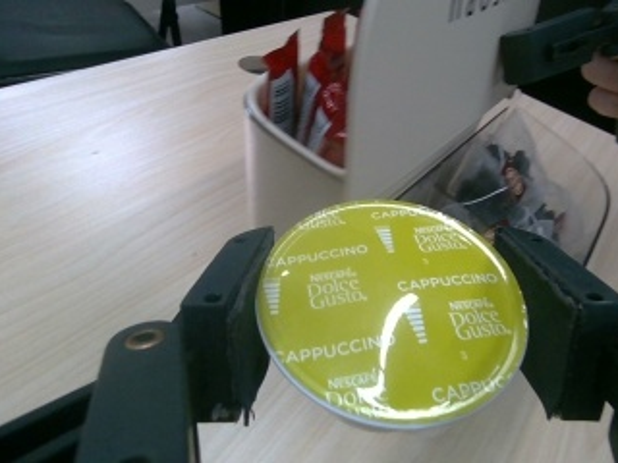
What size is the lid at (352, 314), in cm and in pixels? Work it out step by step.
Real span ~ 5.1 cm
Edge pixels: (257, 314), (524, 314)
Span in pixels = 524 - 257 = 267 px
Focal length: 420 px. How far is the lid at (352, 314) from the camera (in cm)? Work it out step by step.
Distance = focal length * real span / span in pixels = 420 * 5.1 / 267 = 8.0 cm
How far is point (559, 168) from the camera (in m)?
0.25
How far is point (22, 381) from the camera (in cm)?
21.7
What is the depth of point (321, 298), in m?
0.08
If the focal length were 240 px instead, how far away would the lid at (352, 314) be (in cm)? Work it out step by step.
Distance = focal length * real span / span in pixels = 240 * 5.1 / 267 = 4.6 cm
